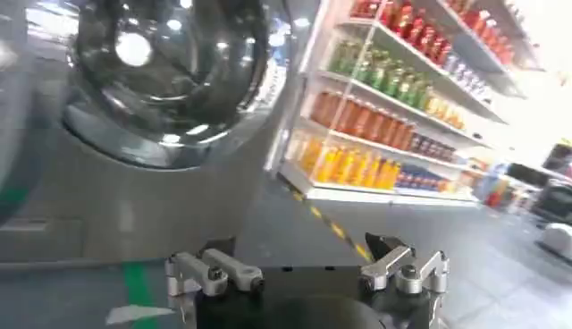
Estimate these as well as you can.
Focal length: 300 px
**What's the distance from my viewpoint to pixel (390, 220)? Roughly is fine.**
around 212 centimeters

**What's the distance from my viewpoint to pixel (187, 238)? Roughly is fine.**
around 86 centimeters

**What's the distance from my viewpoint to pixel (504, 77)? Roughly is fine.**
around 267 centimeters

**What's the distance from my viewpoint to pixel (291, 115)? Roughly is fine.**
around 200 centimeters

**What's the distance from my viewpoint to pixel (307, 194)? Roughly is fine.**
around 193 centimeters

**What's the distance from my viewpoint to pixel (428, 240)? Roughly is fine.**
around 199 centimeters

